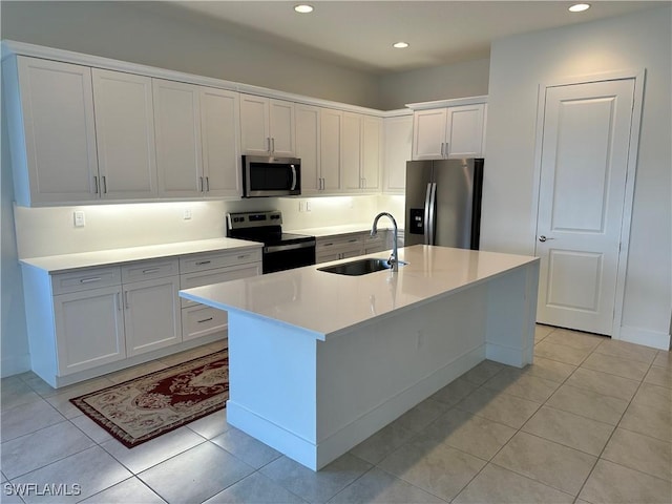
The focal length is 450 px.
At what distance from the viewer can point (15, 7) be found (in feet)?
10.2

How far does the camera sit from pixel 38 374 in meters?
3.31

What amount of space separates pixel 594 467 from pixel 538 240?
2625mm

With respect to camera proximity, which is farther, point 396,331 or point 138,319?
point 138,319

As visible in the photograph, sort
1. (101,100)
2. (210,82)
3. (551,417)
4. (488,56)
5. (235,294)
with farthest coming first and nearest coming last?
1. (488,56)
2. (210,82)
3. (101,100)
4. (551,417)
5. (235,294)

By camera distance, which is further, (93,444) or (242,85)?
(242,85)

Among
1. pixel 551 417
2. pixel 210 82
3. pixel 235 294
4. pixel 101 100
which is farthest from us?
pixel 210 82

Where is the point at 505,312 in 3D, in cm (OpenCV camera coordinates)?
(134, 48, 355)

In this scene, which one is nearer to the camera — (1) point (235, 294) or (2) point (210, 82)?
(1) point (235, 294)

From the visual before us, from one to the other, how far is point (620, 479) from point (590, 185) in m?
2.78

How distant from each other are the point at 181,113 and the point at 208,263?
4.17ft

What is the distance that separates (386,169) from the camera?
5.97 meters

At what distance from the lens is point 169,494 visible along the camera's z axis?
204 cm

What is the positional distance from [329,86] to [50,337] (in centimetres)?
415

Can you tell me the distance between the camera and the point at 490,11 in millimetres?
3729

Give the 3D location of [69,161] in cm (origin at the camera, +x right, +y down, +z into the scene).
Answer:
(-187, -64, 314)

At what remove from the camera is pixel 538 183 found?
4.42 meters

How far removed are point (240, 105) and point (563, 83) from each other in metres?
3.01

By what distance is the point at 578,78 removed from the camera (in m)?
4.09

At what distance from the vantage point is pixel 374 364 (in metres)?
2.54

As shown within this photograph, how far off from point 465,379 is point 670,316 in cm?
206

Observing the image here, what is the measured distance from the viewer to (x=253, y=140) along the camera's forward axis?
4340mm

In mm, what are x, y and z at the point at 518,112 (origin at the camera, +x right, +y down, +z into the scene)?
(1823, -1392, 4480)
